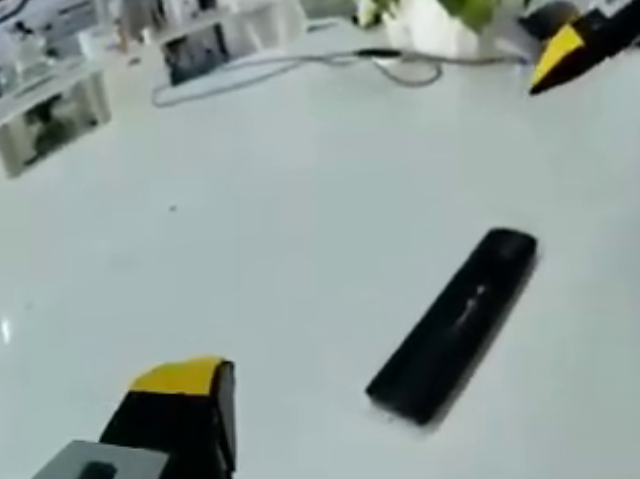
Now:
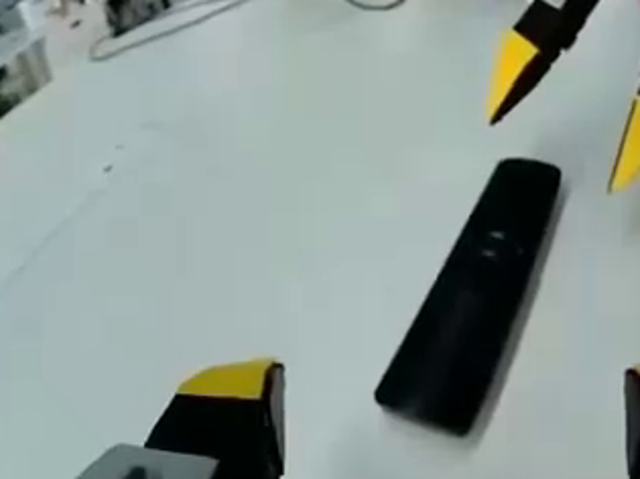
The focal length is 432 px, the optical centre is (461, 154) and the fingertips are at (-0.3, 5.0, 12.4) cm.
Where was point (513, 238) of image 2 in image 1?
[488, 289]
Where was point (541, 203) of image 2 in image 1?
[518, 264]
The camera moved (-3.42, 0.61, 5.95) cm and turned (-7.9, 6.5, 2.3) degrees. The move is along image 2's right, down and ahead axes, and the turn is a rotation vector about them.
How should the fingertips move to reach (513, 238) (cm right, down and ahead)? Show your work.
Same point in image 1: (488, 289)
Lens distortion: small
With the camera's turn undone = (488, 289) rotated by (7.9, -6.5, -2.3) degrees = (443, 226)
Parallax in x = 443 - 513 = -70 px
Pixels from centre = 443 - 461 = -18 px
Depth = (focal length × move right - pixels from centre × move ahead) / parallax = (432 × (-3.42) - (-18) × 5.95) / (-70) = (-1477.44 - (-107.1)) / (-70) = -1370.34 / (-70) = 19.6 cm
Right of the camera = (x - centre x) × depth / focal length = (513 - 461) × 19.6 / 432 = 2.4 cm
Down from the camera = (y - centre y) × depth / focal length = (238 - 154) × 19.6 / 432 = 3.8 cm
Offset = (right, down, depth) - fingertips = (2.4, 3.8, 19.6) - (-0.3, 5.0, 12.4) = (2.7, -1.2, 7.2) cm
Between the fingers? no
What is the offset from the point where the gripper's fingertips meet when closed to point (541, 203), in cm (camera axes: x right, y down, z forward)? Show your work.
Same point in image 1: (518, 264)
Lens distortion: small
With the camera's turn undone = (518, 264) rotated by (7.9, -6.5, -2.3) degrees = (471, 200)
Parallax in x = 471 - 541 = -70 px
Pixels from centre = 471 - 461 = 10 px
Depth = (focal length × move right - pixels from centre × move ahead) / parallax = (432 × (-3.42) - 10 × 5.95) / (-70) = (-1477.44 - 59.5) / (-70) = -1536.94 / (-70) = 22.0 cm
Right of the camera = (x - centre x) × depth / focal length = (541 - 461) × 22.0 / 432 = 4.1 cm
Down from the camera = (y - centre y) × depth / focal length = (203 - 154) × 22.0 / 432 = 2.5 cm
Offset = (right, down, depth) - fingertips = (4.1, 2.5, 22.0) - (-0.3, 5.0, 12.4) = (4.4, -2.5, 9.6) cm
Between the fingers? no
